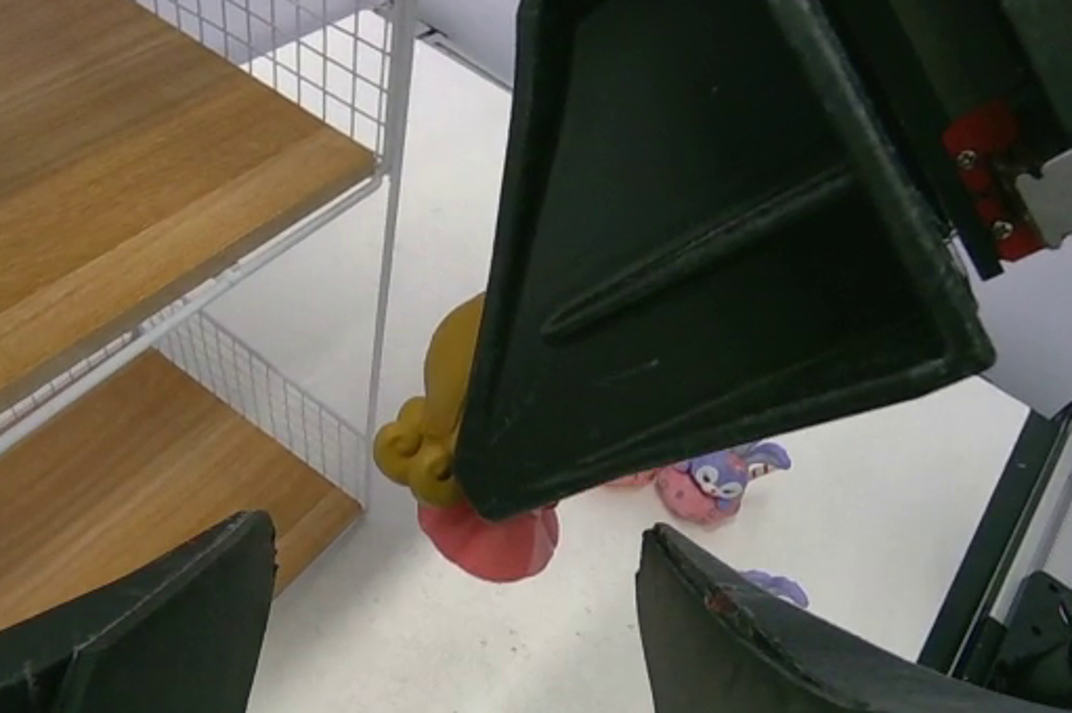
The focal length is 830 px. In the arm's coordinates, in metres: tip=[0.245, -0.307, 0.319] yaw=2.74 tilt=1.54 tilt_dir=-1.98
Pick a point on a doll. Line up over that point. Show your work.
Doll: pixel (412, 449)
Where the gripper would land: (452, 538)
Error right in the picture ≈ -0.009 m
Error up in the picture ≈ 0.011 m
Picture right, in the arm's axes = (cos(yaw), sin(yaw)) = (cos(2.74), sin(2.74)) = (-0.920, 0.391)
Picture up, in the arm's axes = (-sin(yaw), cos(yaw)) = (-0.391, -0.920)
Move = error right × picture right + error up × picture up = -0.009 × (-0.920, 0.391) + 0.011 × (-0.391, -0.920) = (0.004, -0.014) m
New position = tip + move = (0.245, -0.307) + (0.004, -0.014) = (0.249, -0.321) m
Length of the move = √(0.004² + (-0.014)²) = 0.015 m
Already lined up (within 0.02 m)? 0.015 < 0.02, so yes
